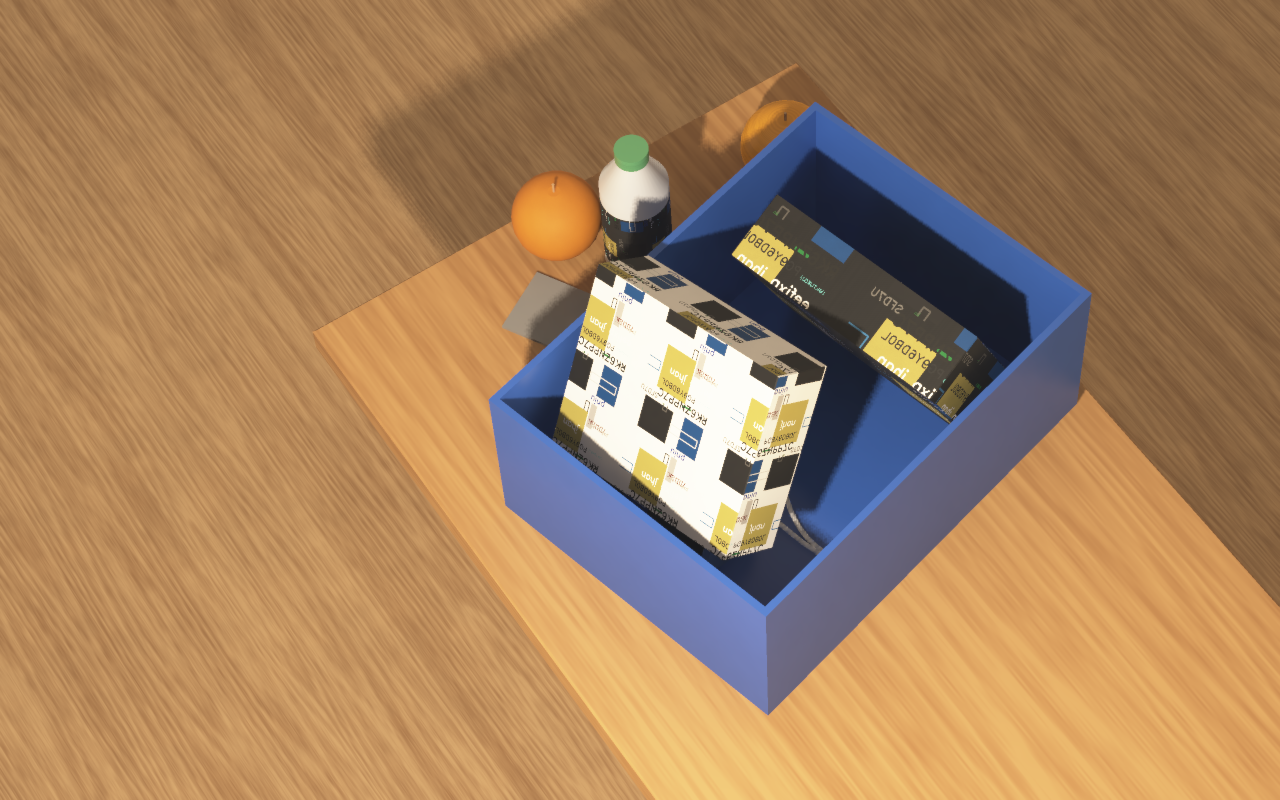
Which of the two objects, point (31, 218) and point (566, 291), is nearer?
point (566, 291)

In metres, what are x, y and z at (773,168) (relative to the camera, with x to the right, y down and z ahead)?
(0.114, -0.198, 2.708)

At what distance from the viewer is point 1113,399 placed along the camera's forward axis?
139.15 inches

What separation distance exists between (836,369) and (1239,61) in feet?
3.97

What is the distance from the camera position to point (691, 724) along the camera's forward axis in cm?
258.9

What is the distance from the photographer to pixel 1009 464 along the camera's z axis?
2.69m

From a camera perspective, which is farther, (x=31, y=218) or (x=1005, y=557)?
(x=31, y=218)

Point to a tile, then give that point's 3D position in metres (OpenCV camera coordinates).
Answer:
[546,309], at (-0.083, -0.080, 2.809)

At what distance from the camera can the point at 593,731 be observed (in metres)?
3.35

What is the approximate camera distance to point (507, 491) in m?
2.68

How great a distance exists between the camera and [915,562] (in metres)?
2.65

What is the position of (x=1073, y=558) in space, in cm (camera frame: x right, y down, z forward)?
(36.3, 13.3, 265.6)

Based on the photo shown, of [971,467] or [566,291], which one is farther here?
[566,291]

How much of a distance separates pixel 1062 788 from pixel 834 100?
55.25 inches

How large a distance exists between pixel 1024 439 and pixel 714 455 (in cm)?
32.2

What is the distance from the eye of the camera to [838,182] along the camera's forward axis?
2.76 meters

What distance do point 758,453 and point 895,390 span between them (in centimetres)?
30.7

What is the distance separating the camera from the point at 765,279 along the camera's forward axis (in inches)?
103.04
